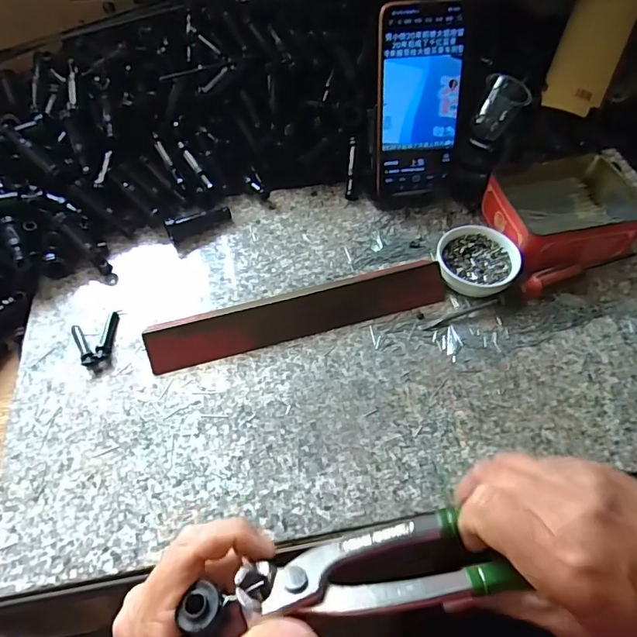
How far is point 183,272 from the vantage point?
1.538 feet

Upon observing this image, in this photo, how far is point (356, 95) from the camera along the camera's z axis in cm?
50.7

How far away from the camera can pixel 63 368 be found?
40.0 centimetres

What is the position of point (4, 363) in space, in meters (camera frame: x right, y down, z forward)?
(-0.284, 0.040, 0.430)

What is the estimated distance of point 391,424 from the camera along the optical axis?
14.40 inches

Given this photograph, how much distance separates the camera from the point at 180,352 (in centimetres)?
39.6

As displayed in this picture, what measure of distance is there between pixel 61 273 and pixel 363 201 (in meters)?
0.311

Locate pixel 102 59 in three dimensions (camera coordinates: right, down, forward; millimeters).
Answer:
(-234, -281, 516)

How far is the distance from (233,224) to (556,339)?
0.327 meters

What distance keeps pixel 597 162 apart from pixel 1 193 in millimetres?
594

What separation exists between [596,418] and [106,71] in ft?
1.886

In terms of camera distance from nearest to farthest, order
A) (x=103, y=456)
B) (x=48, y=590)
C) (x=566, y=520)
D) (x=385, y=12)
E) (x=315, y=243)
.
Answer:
(x=566, y=520) → (x=48, y=590) → (x=103, y=456) → (x=385, y=12) → (x=315, y=243)

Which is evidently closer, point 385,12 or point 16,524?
point 16,524

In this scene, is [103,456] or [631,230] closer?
[103,456]

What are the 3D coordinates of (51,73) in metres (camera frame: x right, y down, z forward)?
(-0.292, -0.268, 0.520)

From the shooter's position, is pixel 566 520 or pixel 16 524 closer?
pixel 566 520

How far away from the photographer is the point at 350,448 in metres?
0.355

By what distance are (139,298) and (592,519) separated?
0.390 m

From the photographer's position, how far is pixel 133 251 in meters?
0.483

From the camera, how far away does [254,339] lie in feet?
1.334

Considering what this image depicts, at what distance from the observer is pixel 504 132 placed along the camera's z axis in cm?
51.1

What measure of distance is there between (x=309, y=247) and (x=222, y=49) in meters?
0.250

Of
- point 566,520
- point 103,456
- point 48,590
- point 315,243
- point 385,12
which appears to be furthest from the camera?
point 315,243
